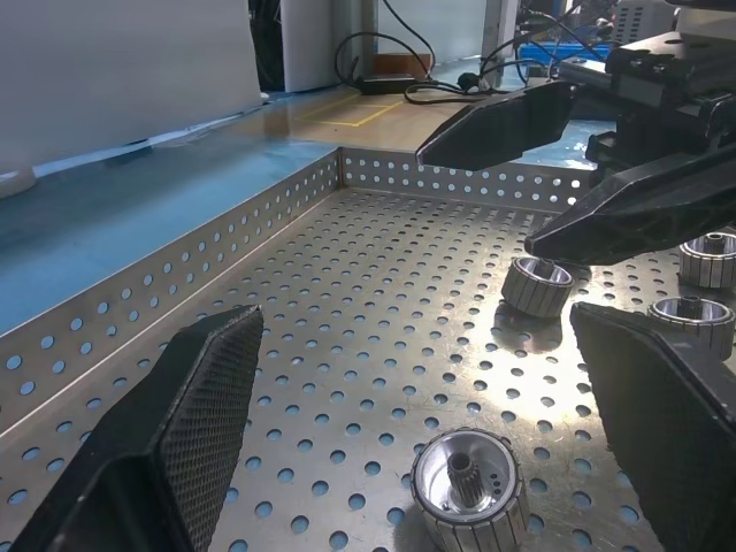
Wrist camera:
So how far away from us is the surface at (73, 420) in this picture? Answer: around 0.199 m
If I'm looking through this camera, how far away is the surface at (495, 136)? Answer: around 0.190 m
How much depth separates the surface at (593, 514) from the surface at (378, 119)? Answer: around 0.578 m
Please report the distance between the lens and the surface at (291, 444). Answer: around 0.183 m
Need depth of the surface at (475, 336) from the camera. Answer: around 0.242 m
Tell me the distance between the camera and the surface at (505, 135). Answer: around 0.191 m
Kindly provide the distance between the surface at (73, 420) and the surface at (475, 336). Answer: around 0.197 m
